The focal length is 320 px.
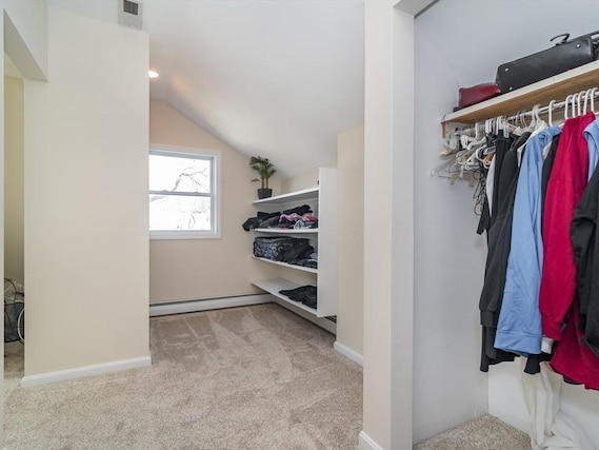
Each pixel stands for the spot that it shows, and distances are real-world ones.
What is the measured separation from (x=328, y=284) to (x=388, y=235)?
1464mm

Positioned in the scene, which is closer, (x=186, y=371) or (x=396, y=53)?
(x=396, y=53)

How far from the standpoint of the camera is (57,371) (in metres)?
2.20

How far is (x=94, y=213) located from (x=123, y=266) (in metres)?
0.42

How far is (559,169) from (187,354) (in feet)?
8.65

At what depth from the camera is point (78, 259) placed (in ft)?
7.41

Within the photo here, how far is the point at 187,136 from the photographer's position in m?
3.91

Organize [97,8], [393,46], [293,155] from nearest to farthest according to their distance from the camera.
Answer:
[393,46]
[97,8]
[293,155]

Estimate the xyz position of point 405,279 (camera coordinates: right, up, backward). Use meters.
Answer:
(0.45, -0.23, -1.33)

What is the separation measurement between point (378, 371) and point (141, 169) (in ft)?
7.01

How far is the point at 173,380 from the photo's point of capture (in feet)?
7.07

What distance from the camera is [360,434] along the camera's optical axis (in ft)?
4.82

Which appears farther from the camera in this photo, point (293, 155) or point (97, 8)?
point (293, 155)

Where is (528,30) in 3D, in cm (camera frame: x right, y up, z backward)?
(96, 81, -129)

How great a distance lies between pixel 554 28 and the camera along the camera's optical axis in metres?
1.25

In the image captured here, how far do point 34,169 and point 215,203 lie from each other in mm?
2067

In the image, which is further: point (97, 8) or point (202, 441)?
point (97, 8)

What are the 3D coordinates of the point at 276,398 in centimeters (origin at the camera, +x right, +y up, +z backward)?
(-13, -103, -189)

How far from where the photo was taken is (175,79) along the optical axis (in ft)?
10.3

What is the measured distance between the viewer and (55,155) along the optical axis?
7.25 ft

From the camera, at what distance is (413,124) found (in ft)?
4.44

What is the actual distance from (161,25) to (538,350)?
9.58 ft

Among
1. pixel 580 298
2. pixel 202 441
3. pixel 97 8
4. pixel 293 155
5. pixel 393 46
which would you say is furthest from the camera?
pixel 293 155
